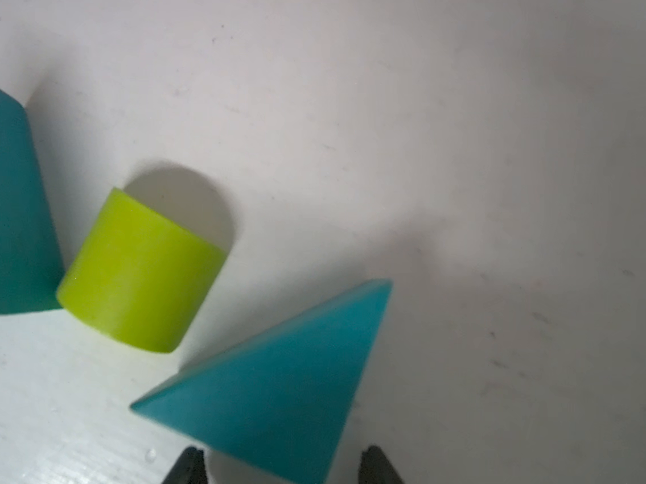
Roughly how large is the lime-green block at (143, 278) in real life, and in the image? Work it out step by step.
Actual span ≈ 3.1 cm
Edges: (82, 245), (198, 309)
Apparent span = √((198 − 82)² + (309 − 245)²) = 132 px
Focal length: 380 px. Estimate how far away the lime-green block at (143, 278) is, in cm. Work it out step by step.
Distance = focal length × actual span / apparent span = 380 × 3.1 / 132 = 8.9 cm
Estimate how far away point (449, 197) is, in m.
0.103
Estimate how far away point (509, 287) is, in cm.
10.1
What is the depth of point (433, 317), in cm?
10.1
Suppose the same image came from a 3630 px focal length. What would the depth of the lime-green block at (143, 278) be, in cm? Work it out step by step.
Distance = focal length × actual span / apparent span = 3630 × 3.1 / 132 = 85.2 cm
